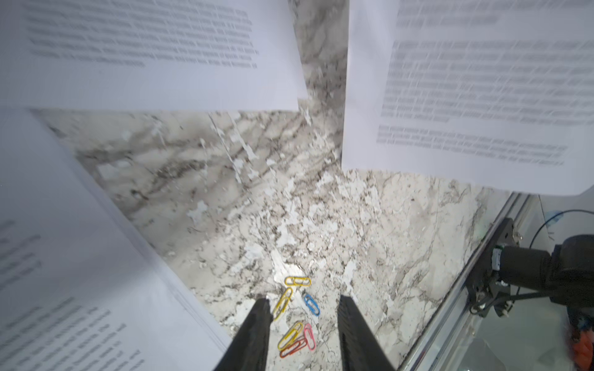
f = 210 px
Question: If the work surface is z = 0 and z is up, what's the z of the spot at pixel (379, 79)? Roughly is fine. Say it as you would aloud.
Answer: seven centimetres

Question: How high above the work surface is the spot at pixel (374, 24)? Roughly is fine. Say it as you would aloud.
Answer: eight centimetres

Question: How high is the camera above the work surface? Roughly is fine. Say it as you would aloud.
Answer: eighteen centimetres

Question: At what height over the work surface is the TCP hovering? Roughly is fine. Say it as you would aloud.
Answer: nine centimetres

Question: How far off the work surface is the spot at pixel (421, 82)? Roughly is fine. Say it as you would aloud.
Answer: nine centimetres

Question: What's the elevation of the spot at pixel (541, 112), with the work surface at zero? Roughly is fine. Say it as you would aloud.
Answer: fourteen centimetres

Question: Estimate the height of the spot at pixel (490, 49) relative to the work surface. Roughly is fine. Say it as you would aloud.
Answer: twelve centimetres

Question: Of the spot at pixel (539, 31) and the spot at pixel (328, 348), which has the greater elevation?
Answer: the spot at pixel (539, 31)

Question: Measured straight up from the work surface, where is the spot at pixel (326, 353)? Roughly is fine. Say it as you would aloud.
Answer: zero centimetres

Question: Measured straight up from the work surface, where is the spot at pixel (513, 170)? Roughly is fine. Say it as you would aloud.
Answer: twelve centimetres

